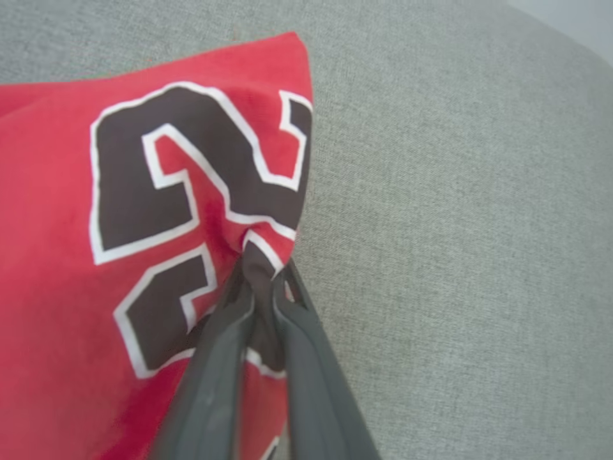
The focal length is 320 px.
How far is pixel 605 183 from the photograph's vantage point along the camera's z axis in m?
0.245

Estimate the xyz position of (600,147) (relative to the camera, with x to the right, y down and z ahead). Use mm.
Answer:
(223, -62, 256)

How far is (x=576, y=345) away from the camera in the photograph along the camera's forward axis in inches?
7.66

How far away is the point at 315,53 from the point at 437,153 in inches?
3.52

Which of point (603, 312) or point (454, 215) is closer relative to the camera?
point (454, 215)

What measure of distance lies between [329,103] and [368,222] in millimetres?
68

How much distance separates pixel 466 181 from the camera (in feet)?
0.633

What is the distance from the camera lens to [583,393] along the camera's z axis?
189 mm

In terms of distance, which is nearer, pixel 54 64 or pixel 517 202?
pixel 54 64

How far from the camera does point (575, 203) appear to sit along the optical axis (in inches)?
8.85

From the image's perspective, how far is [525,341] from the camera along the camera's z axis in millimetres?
181

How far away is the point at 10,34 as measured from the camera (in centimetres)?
13.2

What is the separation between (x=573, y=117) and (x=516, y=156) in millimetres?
84

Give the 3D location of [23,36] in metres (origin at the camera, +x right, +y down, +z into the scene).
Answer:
(-0.130, -0.090, 0.134)

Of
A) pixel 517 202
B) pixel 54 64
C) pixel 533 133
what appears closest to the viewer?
pixel 54 64

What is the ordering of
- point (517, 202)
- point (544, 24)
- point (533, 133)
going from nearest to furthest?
point (517, 202) → point (533, 133) → point (544, 24)

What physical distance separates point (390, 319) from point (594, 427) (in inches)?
6.14

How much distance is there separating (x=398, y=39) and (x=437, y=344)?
0.604 ft

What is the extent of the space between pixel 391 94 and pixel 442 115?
0.114 feet

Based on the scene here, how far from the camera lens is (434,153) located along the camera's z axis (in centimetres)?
19.0

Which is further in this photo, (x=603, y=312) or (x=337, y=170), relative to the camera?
(x=603, y=312)

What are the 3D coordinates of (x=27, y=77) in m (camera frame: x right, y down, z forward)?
(-0.124, -0.069, 0.129)

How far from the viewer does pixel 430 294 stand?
0.166 metres
